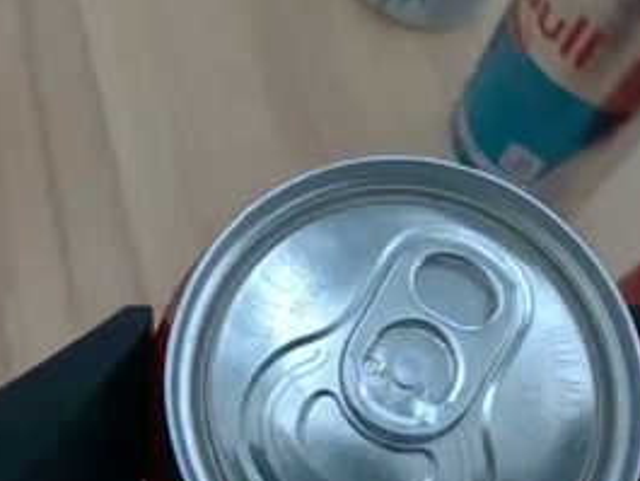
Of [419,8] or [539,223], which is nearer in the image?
[539,223]

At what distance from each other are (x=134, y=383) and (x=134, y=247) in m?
0.153

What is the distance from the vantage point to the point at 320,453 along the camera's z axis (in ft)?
0.286

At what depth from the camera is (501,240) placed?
9.8 centimetres

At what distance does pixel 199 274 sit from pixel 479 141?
6.34 inches

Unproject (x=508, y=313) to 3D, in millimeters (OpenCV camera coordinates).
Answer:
(22, 9, 94)

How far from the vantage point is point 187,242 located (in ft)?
0.785

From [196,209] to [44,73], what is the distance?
108 millimetres

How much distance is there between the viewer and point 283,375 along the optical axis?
0.090 m

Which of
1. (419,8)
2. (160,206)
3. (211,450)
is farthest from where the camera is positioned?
(419,8)

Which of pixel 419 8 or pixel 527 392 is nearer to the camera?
pixel 527 392

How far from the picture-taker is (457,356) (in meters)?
0.091

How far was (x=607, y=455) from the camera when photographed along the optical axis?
8.8 cm

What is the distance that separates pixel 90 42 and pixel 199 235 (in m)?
0.080

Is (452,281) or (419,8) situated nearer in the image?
(452,281)

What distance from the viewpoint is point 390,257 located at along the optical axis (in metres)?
0.096

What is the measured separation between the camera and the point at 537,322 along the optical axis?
0.309 ft

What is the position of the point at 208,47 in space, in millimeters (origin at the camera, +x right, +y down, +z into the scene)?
(-38, -66, 267)

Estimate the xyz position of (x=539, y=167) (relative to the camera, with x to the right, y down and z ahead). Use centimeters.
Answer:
(6.3, -2.1, 22.6)

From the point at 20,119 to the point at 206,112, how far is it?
3.37 inches

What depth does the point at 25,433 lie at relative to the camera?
0.070 metres

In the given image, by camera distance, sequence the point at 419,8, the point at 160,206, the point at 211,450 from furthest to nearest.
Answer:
the point at 419,8, the point at 160,206, the point at 211,450
